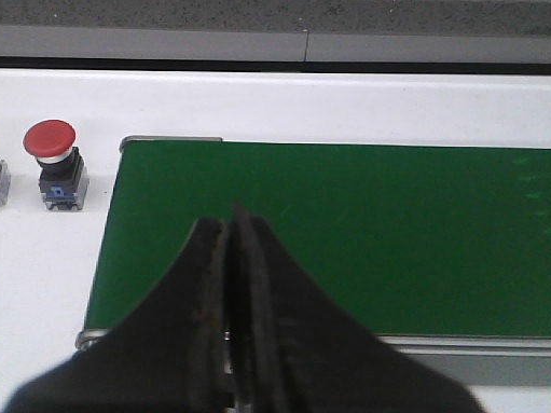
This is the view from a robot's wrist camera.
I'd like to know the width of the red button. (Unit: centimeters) 3.8 centimetres
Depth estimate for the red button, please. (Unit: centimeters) 40.6 centimetres
